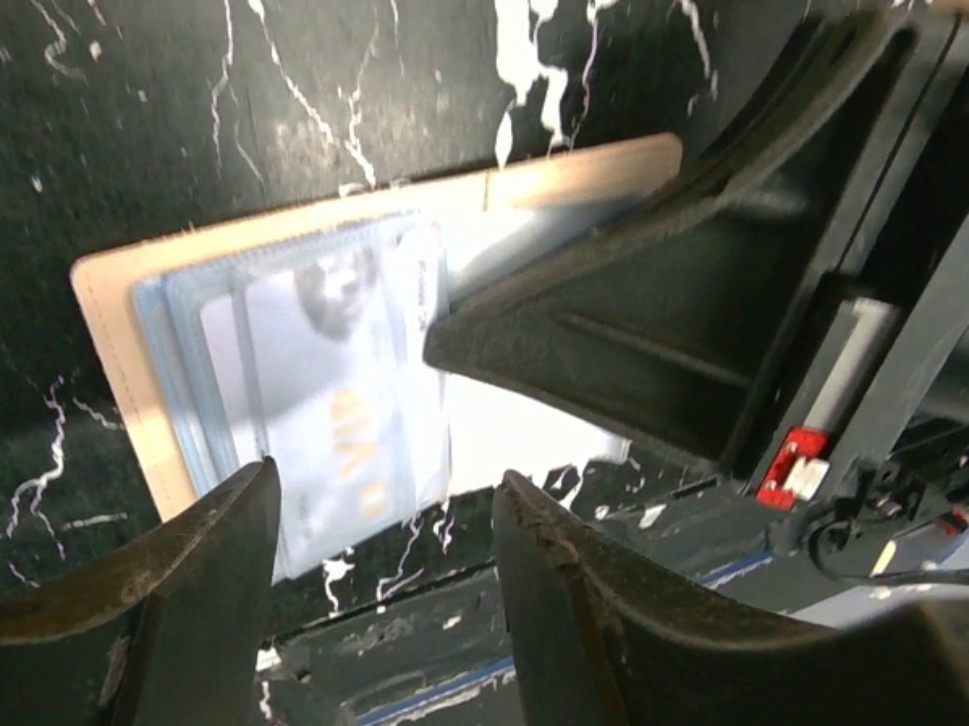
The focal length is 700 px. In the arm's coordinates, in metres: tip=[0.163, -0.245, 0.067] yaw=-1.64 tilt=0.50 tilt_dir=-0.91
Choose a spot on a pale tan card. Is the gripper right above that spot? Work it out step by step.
Pale tan card: at (617, 170)
Where the gripper would land: (323, 387)
Gap right in the image ≈ 0.087 m
Gap up in the image ≈ 0.046 m
Image right, in the arm's axes = (cos(yaw), sin(yaw)) = (cos(-1.64), sin(-1.64)) = (-0.069, -0.998)
Image up, in the arm's axes = (-sin(yaw), cos(yaw)) = (0.998, -0.069)
Move = gap right × image right + gap up × image up = 0.087 × (-0.069, -0.998) + 0.046 × (0.998, -0.069) = (0.040, -0.090) m
Target = tip + move = (0.163, -0.245) + (0.040, -0.090) = (0.203, -0.335) m
Length of the move = √(0.040² + (-0.090)²) = 0.098 m
Lined up (within 0.02 m)? 0.098 ≥ 0.02, so no
